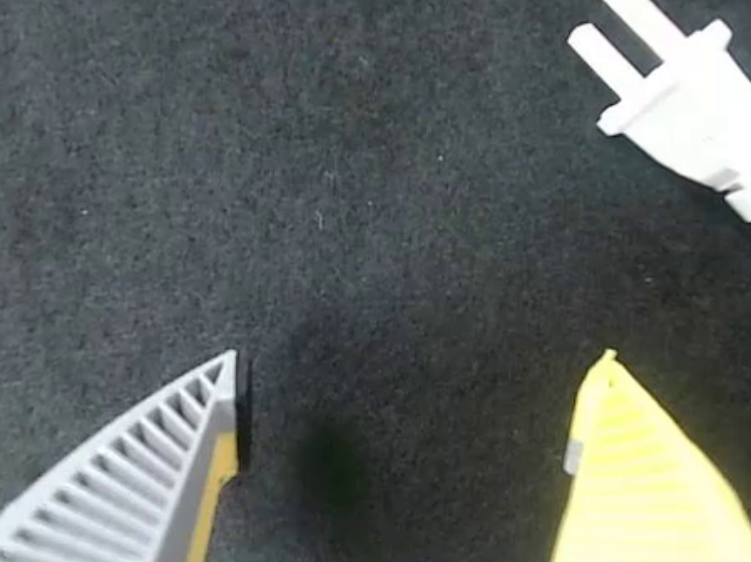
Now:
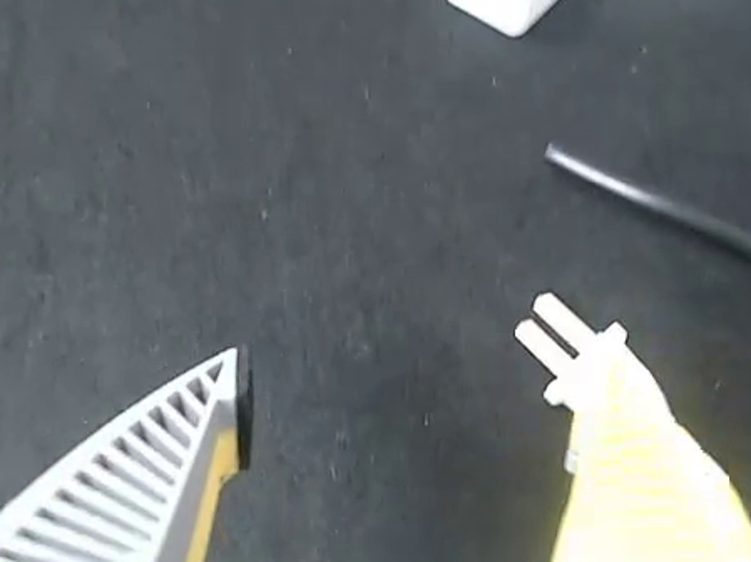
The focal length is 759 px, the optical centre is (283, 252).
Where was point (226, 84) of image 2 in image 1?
out of view
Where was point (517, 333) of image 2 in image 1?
[568, 44]
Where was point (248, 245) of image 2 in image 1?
out of view
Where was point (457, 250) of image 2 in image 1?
out of view
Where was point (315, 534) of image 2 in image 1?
[295, 295]
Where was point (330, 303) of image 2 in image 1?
[319, 5]
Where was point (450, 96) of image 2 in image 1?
out of view
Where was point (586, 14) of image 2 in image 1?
out of view
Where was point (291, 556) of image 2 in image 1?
[266, 320]
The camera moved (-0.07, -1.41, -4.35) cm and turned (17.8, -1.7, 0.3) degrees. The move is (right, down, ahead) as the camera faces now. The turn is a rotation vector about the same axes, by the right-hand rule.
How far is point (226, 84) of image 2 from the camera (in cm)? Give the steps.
Same point in image 1: out of view, so can't triangulate
Estimated depth ≈ 23.9 cm
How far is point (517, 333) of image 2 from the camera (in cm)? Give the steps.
Same point in image 1: (568, 44)
Lens distortion: small
Corrected for the turn = (568, 44) rotated by (-17.8, 1.7, -0.3) degrees = (583, 282)
Shift in x = 583 − 517 = 66 px
Pixels from centre = 583 − 283 = 300 px
Depth = (focal length × move right − pixels from centre × move ahead) ÷ shift = (759 × (-0.07) − 300 × (-4.35)) ÷ 66 = (-53.13 − (-1305)) ÷ 66 = 1251.87 ÷ 66 = 19.0 cm
